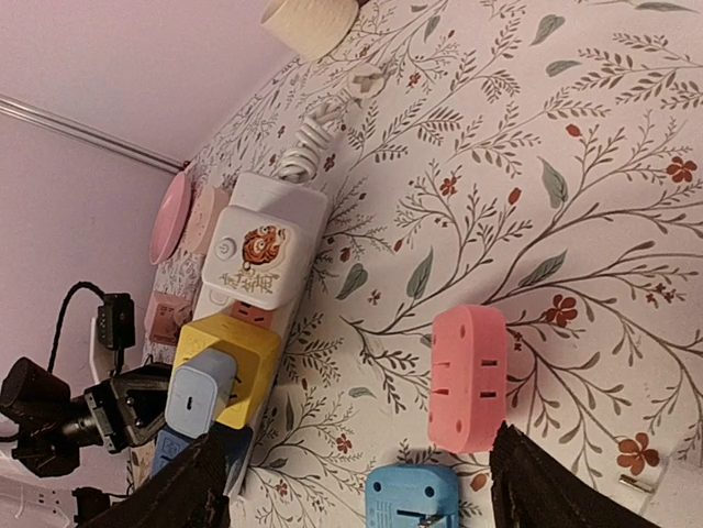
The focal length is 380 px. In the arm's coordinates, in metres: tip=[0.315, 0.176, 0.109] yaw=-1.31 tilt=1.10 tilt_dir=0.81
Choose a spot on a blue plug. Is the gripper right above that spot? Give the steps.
Blue plug: at (406, 495)
Going straight down, the gripper lands at: (468, 437)
Error right in the image: about -0.053 m
Error up in the image: about -0.033 m
Image right, in the arm's axes = (cos(yaw), sin(yaw)) = (cos(-1.31), sin(-1.31)) = (0.258, -0.966)
Image up, in the arm's axes = (-sin(yaw), cos(yaw)) = (0.966, 0.258)
Move = error right * image right + error up * image up = -0.053 * (0.258, -0.966) + (-0.033) * (0.966, 0.258) = (-0.046, 0.043) m
Goal = tip + move = (0.315, 0.176) + (-0.046, 0.043) = (0.269, 0.219) m
Length of the move = sqrt((-0.046)^2 + 0.043^2) = 0.063 m
Lined up (within 0.02 m)? 0.063 >= 0.02, so no
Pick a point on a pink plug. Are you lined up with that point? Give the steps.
Pink plug: at (469, 336)
Going straight down, the gripper lands at: (468, 437)
Error right in the image: about 0.005 m
Error up in the image: about 0.040 m
Image right, in the arm's axes = (cos(yaw), sin(yaw)) = (cos(-1.31), sin(-1.31)) = (0.258, -0.966)
Image up, in the arm's axes = (-sin(yaw), cos(yaw)) = (0.966, 0.258)
Move = error right * image right + error up * image up = 0.005 * (0.258, -0.966) + 0.040 * (0.966, 0.258) = (0.040, 0.005) m
Goal = tip + move = (0.315, 0.176) + (0.040, 0.005) = (0.355, 0.181) m
Length of the move = sqrt(0.040^2 + 0.005^2) = 0.040 m
Lined up (within 0.02 m)? 0.040 >= 0.02, so no
